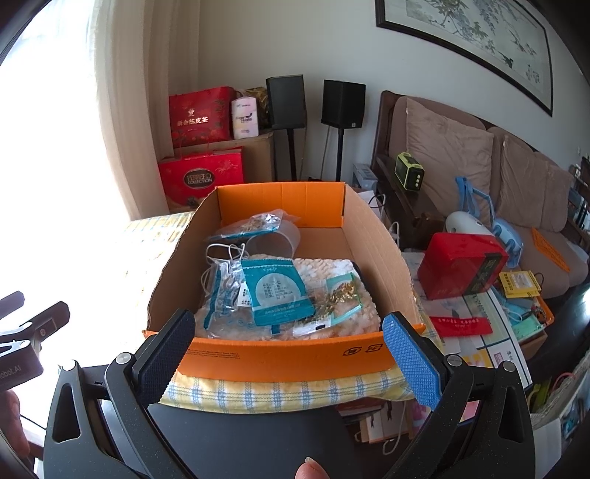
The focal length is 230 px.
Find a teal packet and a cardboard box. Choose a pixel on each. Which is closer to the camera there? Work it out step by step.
Teal packet: pixel (279, 298), depth ≈ 22.8 cm
Cardboard box: pixel (339, 227), depth ≈ 43.2 cm
Compare the depths: 22.8 < 43.2
Closer: teal packet
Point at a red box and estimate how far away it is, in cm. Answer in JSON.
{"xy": [460, 263], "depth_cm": 32.6}
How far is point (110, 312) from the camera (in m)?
0.265
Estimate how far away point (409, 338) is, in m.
0.078
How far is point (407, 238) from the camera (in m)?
0.580
